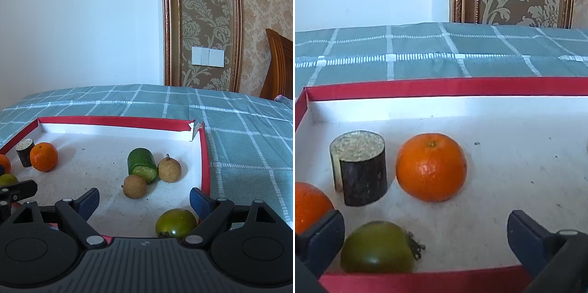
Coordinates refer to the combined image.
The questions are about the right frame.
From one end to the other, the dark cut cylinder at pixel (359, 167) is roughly five centimetres.
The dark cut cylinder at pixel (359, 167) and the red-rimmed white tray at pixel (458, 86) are thirteen centimetres apart.
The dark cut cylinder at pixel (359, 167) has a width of three centimetres.
